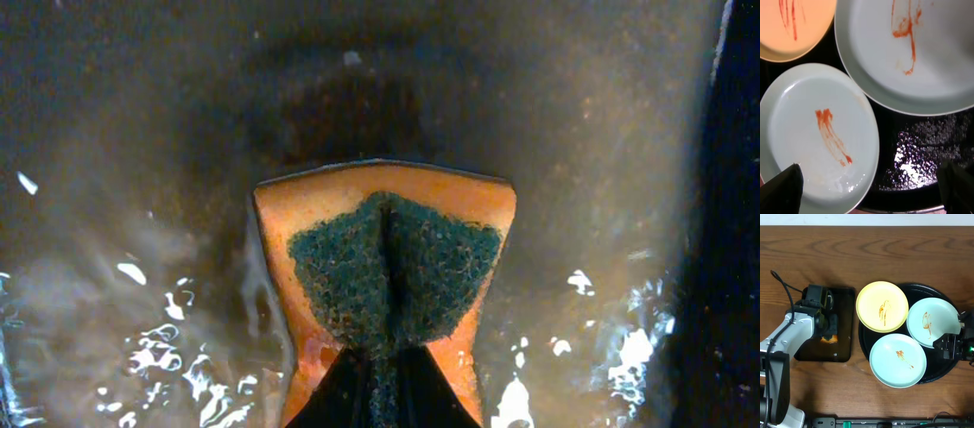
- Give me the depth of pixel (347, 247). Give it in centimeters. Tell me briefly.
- 7.6 centimetres from the camera.
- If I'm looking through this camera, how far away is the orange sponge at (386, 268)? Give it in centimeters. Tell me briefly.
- Roughly 7.9 centimetres from the viewpoint.
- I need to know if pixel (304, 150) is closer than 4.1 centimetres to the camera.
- no
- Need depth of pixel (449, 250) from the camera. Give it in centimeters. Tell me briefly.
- About 7.7 centimetres from the camera.
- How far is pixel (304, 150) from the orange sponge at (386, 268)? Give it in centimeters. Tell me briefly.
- Close to 3.3 centimetres.
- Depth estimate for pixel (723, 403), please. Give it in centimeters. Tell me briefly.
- 9.1 centimetres.
